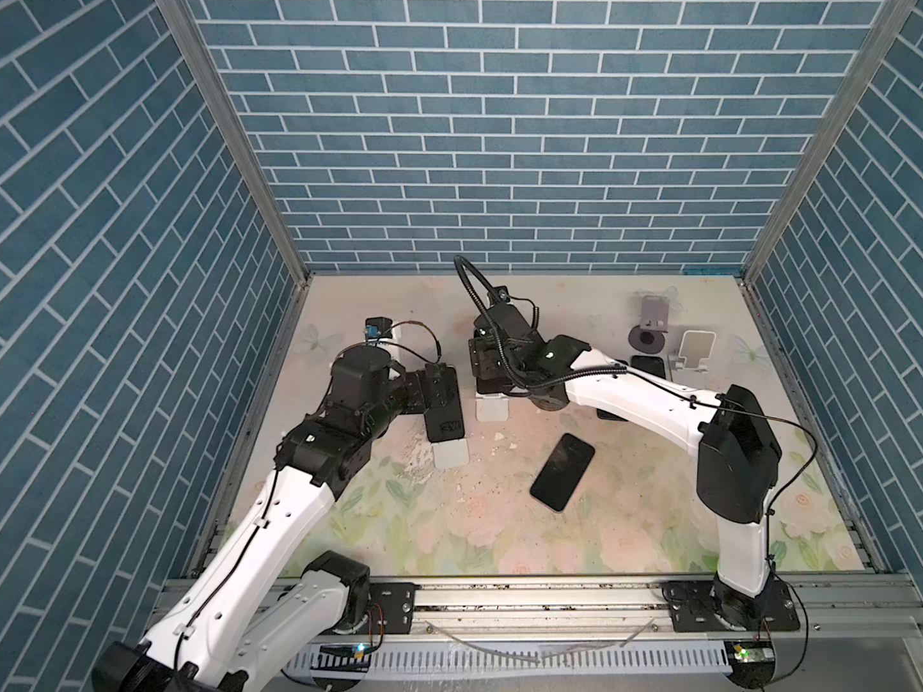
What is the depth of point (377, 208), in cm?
112.9
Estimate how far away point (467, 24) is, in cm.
82.0
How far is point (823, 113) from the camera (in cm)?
95.4
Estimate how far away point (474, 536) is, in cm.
83.1
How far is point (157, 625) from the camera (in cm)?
40.1
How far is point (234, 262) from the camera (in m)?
0.98
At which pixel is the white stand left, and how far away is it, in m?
(453, 454), 0.918 m
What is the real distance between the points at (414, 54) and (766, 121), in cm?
71.3
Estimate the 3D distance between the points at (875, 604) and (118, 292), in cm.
127.8
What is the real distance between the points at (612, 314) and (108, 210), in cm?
97.7
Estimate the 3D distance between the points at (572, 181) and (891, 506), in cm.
85.9
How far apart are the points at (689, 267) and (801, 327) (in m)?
0.31
